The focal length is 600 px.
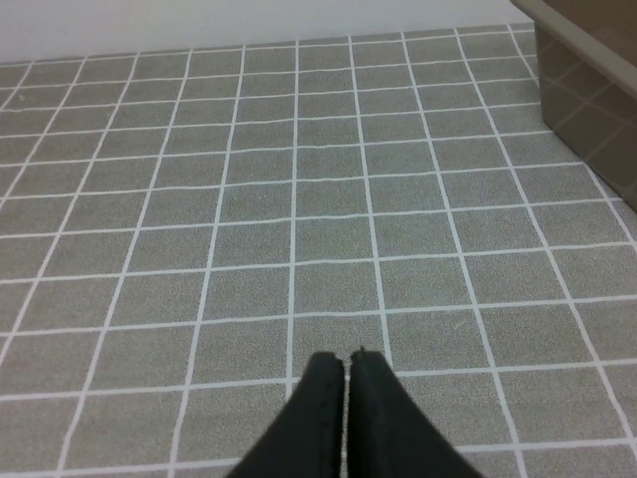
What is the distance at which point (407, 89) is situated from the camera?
0.469 meters

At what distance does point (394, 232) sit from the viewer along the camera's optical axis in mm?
349

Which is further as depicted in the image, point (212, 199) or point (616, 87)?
point (212, 199)

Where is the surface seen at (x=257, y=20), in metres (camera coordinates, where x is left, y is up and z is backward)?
(0.053, 0.193, -0.535)

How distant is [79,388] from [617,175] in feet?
1.021

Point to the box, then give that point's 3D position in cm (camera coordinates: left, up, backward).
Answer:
(609,133), at (-16.4, 6.0, -33.6)

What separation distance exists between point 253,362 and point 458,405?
9.7 cm

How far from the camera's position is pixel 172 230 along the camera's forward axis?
0.361 metres

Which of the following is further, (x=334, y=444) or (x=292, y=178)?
(x=292, y=178)

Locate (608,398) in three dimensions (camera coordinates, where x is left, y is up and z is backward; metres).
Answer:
(-0.127, -0.070, -0.260)

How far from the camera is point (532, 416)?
0.256 m

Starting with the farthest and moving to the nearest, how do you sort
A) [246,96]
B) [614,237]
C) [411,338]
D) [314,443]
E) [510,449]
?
1. [246,96]
2. [614,237]
3. [411,338]
4. [510,449]
5. [314,443]

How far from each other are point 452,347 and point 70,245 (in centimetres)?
22.7

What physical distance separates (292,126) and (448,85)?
0.429 feet

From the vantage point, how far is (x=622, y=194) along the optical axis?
351mm

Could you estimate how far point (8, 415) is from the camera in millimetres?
274

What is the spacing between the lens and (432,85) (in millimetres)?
472

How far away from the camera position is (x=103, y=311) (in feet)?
1.039
